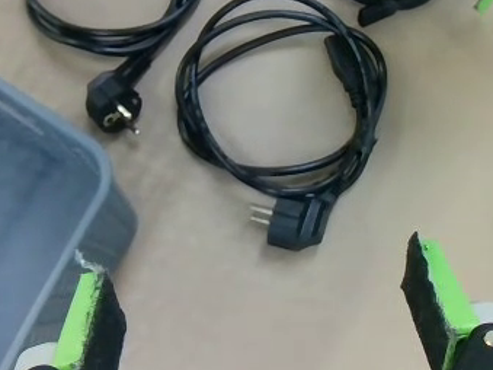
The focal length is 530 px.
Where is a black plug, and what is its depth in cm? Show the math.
Pixel: (297, 220)
Edges: (292, 198), (297, 249)
Span in pixels = √((297 - 292)² + (249 - 198)²) = 51 px
True span ≈ 3.4 cm
Distance from the camera = focal length · true span / span in pixels = 530 · 3.4 / 51 = 35.3 cm
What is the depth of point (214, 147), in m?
0.37
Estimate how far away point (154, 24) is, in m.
0.39
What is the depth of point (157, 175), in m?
0.38
